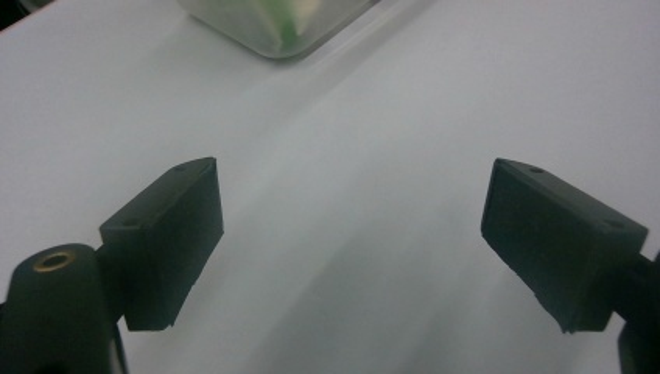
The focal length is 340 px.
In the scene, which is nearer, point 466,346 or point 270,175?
point 466,346

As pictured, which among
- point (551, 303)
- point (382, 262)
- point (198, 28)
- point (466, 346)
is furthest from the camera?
point (198, 28)

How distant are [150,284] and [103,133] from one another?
0.173m

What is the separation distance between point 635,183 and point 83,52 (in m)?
0.350

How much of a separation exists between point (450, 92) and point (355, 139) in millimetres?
55

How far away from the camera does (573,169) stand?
0.138m

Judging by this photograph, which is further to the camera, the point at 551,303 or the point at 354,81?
the point at 354,81

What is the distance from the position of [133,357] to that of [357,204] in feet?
0.343

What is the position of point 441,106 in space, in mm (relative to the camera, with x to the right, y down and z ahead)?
(55, -40, 168)

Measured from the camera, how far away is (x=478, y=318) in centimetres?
11.4

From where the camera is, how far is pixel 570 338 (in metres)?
0.106

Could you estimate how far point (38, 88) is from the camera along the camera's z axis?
241 mm

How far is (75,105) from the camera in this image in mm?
221

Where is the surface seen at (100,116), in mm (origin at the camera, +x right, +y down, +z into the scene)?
(-144, -45, 210)

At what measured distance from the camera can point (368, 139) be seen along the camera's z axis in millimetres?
164

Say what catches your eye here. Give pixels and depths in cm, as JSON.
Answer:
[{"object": "tray", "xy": [288, 36], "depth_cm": 18.6}]

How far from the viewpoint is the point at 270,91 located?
19.6cm

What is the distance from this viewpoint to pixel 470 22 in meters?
0.199
